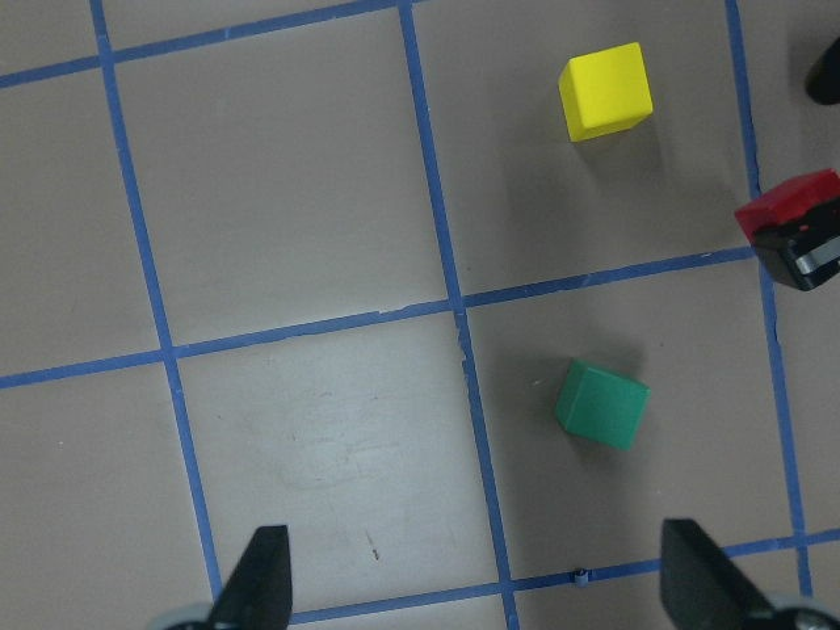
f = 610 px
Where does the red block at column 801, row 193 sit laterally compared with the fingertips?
226 millimetres right
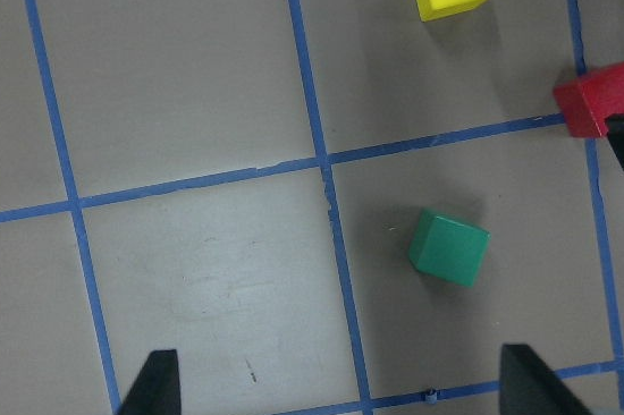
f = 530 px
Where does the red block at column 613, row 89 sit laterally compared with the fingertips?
240 millimetres right
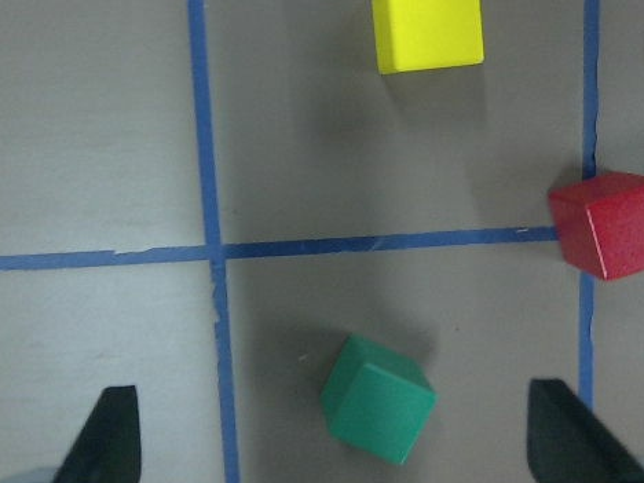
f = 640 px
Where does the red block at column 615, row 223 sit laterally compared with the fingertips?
176 millimetres right
